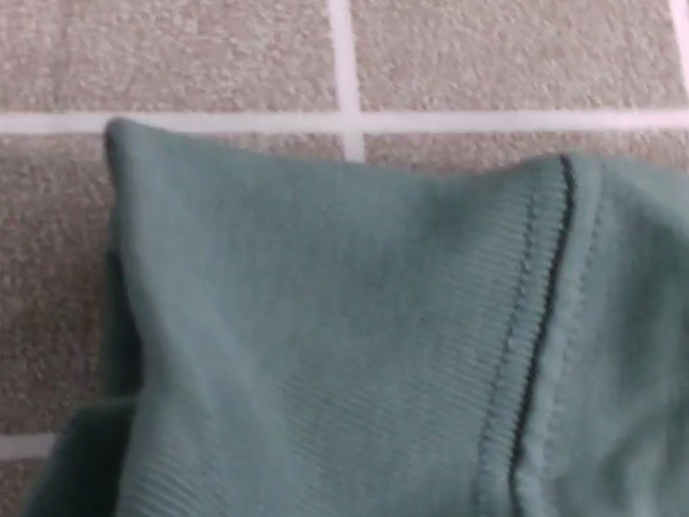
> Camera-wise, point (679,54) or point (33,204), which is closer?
Point (33,204)
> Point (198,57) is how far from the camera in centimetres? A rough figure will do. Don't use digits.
Fifteen centimetres
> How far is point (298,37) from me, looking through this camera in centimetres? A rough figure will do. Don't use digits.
Sixteen centimetres
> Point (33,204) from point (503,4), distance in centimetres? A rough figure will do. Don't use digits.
Seven centimetres
